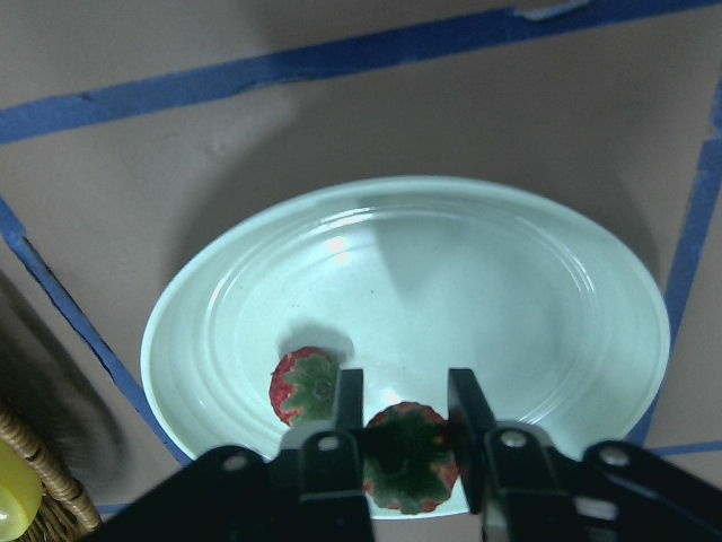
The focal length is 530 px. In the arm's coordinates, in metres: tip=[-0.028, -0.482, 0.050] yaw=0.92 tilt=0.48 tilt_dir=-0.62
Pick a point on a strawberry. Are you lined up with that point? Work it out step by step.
Strawberry: pixel (410, 465)
Going straight down, the gripper lands at: (407, 397)
Gap right in the image ≈ 0.000 m
Gap up in the image ≈ -0.001 m
Image right, in the arm's axes = (cos(yaw), sin(yaw)) = (cos(0.92), sin(0.92)) = (0.606, 0.796)
Image up, in the arm's axes = (-sin(yaw), cos(yaw)) = (-0.796, 0.606)
Move = gap right × image right + gap up × image up = 0.000 × (0.606, 0.796) + (-0.001) × (-0.796, 0.606) = (0.001, -0.001) m
Target = tip + move = (-0.028, -0.482) + (0.001, -0.001) = (-0.027, -0.483) m
Distance to move = √(0.001² + (-0.001)²) = 0.001 m
Lined up (within 0.02 m)? 0.001 < 0.02, so yes
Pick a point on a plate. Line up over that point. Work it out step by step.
Plate: pixel (417, 277)
Going straight down, the gripper lands at: (407, 397)
Gap right in the image ≈ 0.007 m
Gap up in the image ≈ 0.008 m
Image right, in the arm's axes = (cos(yaw), sin(yaw)) = (cos(0.92), sin(0.92)) = (0.606, 0.796)
Image up, in the arm's axes = (-sin(yaw), cos(yaw)) = (-0.796, 0.606)
Move = gap right × image right + gap up × image up = 0.007 × (0.606, 0.796) + 0.008 × (-0.796, 0.606) = (-0.002, 0.010) m
Target = tip + move = (-0.028, -0.482) + (-0.002, 0.010) = (-0.030, -0.472) m
Distance to move = √((-0.002)² + 0.010²) = 0.010 m
Lined up before moving (within 0.02 m)? 0.010 < 0.02, so yes
